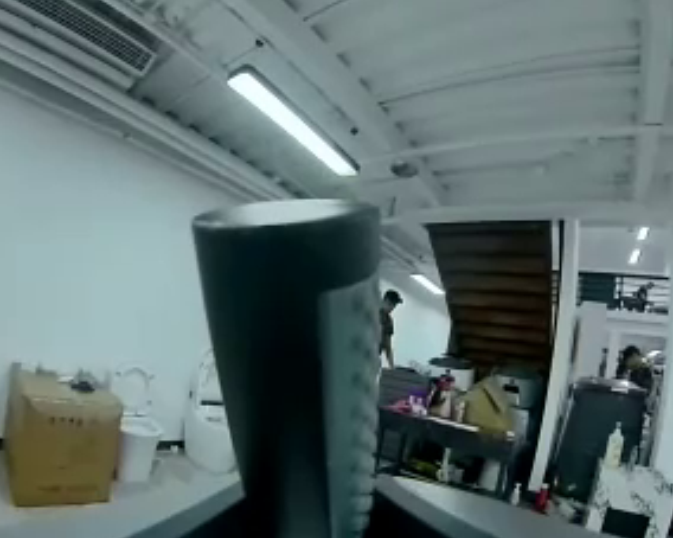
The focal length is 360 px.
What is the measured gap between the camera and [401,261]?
4.977 meters

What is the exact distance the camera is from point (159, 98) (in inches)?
105.80

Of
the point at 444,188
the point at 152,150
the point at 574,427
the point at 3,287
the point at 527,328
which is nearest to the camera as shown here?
the point at 3,287

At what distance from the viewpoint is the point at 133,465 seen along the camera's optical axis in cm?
207.1

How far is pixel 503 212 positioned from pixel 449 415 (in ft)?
5.984

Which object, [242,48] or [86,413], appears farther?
[242,48]

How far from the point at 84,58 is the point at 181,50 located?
0.684 meters

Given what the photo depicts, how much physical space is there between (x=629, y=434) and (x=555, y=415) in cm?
59.8

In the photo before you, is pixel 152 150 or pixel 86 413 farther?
pixel 152 150

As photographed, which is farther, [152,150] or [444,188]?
[444,188]

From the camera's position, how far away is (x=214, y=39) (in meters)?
2.005

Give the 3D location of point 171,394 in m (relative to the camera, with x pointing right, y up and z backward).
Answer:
(-1.489, -1.116, -2.919)

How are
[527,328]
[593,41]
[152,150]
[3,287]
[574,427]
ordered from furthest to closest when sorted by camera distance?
[527,328] → [152,150] → [574,427] → [3,287] → [593,41]

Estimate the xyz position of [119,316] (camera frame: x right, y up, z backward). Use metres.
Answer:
(-1.740, -0.354, -2.583)

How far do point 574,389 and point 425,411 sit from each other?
1.276 m

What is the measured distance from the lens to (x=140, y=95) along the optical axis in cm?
267.5

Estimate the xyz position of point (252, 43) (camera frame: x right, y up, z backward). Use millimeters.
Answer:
(-503, 1400, -2023)

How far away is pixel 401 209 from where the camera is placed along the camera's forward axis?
3.957 metres

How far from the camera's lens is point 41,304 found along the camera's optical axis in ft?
6.913

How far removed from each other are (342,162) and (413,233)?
1.850m

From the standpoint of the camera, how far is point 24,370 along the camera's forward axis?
1.857 m

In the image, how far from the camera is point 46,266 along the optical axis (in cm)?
214.3

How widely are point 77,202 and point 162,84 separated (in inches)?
44.07
